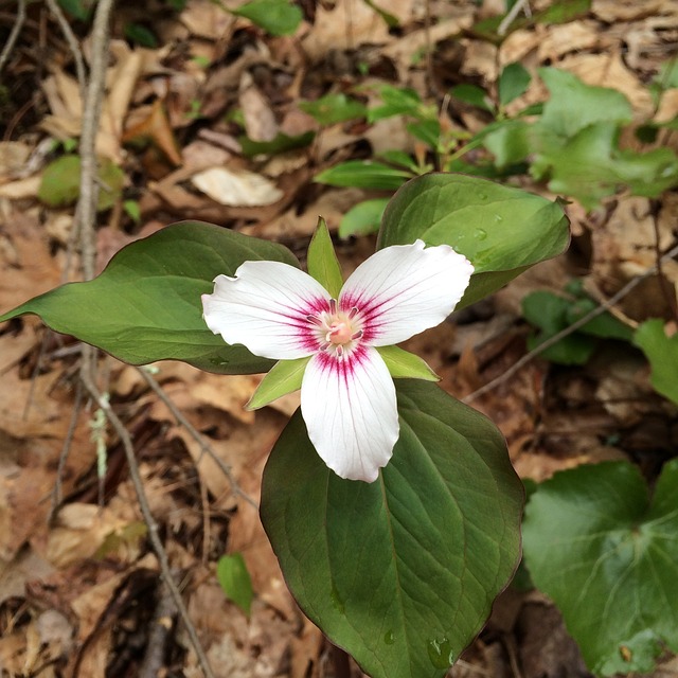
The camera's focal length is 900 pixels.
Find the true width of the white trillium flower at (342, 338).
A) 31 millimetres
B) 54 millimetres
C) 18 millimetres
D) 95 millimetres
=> B
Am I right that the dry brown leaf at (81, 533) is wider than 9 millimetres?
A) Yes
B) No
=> A
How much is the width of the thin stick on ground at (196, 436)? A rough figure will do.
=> 3 millimetres
